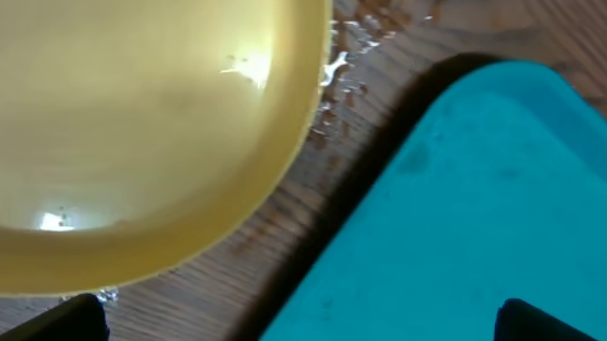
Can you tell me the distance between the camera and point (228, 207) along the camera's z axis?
162 millimetres

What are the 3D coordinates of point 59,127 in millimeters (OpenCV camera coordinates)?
(-92, -16, 151)

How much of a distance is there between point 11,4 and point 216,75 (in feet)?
0.235

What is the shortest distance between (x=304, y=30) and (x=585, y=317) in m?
0.266

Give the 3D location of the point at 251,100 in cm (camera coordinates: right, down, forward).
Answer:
(-2.1, -2.8, 16.4)

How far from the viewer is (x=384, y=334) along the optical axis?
0.741ft

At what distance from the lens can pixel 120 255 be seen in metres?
0.160

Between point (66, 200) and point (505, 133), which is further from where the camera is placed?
point (505, 133)

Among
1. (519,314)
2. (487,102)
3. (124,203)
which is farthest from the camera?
(487,102)

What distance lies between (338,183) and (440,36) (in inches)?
3.17

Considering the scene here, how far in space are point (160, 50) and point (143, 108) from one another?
2.3 centimetres

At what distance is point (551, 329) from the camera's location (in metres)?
0.077

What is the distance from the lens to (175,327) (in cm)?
19.4

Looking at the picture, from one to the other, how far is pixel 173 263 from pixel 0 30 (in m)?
0.101

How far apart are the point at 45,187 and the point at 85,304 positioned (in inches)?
3.53

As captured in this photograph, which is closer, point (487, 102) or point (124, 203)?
point (124, 203)

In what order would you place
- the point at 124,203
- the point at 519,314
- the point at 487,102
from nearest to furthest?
1. the point at 519,314
2. the point at 124,203
3. the point at 487,102

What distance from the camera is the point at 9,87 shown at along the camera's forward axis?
0.143 meters

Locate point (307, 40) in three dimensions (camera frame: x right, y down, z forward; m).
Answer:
(0.001, -0.049, 0.153)

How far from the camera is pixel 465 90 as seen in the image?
183mm

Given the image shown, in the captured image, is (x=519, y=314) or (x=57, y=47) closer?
(x=519, y=314)

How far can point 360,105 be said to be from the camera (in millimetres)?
182

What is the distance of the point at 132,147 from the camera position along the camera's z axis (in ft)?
0.523
